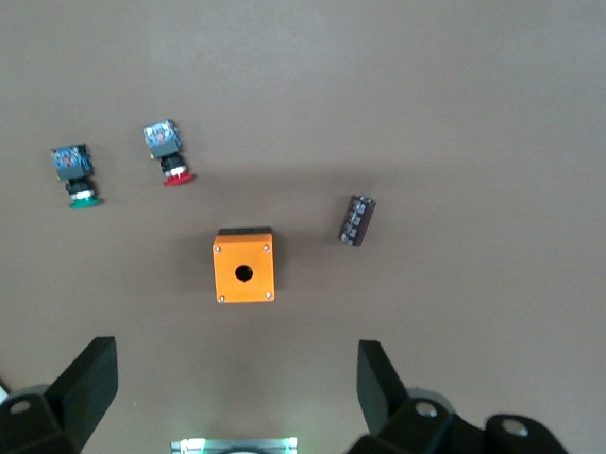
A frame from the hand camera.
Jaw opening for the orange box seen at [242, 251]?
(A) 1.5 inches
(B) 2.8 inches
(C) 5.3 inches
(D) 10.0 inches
(B) 2.8 inches

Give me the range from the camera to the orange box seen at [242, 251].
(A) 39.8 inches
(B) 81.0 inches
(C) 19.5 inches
(C) 19.5 inches

